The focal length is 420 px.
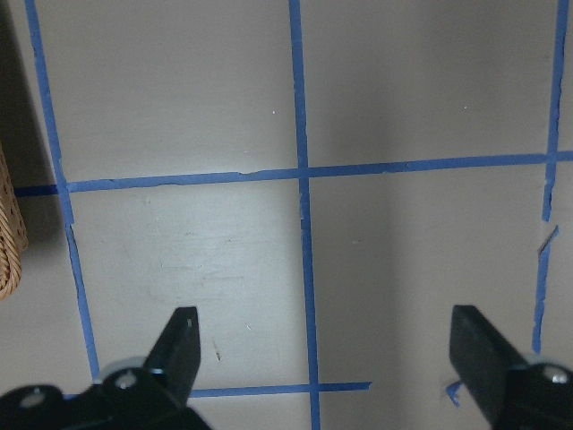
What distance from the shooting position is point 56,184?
1.335 ft

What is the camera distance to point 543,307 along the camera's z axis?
16.95 inches

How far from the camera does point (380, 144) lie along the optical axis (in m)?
0.397

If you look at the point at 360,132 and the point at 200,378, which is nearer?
the point at 360,132

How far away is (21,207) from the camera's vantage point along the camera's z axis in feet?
1.353

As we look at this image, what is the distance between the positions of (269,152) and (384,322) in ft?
0.694

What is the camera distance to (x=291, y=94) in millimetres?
387

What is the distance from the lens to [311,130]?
15.52 inches

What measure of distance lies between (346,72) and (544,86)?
0.597 ft

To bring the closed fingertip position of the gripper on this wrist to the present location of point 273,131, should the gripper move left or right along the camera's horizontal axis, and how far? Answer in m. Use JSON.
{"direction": "left", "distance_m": 0.031}

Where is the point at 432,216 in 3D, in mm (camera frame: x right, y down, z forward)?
(136, 3, 411)

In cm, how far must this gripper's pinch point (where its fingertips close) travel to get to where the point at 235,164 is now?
26.6

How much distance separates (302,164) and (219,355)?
221mm

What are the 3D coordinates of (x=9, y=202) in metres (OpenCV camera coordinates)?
(-0.263, -0.010, 0.386)

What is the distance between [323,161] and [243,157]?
0.250 ft

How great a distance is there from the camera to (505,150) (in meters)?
0.396

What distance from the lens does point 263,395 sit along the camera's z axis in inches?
18.00

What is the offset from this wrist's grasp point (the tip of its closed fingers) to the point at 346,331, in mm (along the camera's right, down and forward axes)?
(44, 84, 280)

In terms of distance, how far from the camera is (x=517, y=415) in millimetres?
79

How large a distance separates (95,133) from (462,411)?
1.571ft

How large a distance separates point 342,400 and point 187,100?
35.1cm

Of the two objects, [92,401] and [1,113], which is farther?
[1,113]

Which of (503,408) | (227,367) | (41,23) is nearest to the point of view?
(503,408)

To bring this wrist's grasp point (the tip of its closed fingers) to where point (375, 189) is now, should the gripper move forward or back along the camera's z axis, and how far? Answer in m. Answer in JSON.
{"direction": "forward", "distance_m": 0.247}

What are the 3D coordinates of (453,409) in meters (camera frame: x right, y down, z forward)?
(0.175, 0.215, 0.458)

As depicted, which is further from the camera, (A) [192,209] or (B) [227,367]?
(B) [227,367]

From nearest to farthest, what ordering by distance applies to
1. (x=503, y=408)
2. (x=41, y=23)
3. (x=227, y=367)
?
(x=503, y=408) → (x=41, y=23) → (x=227, y=367)
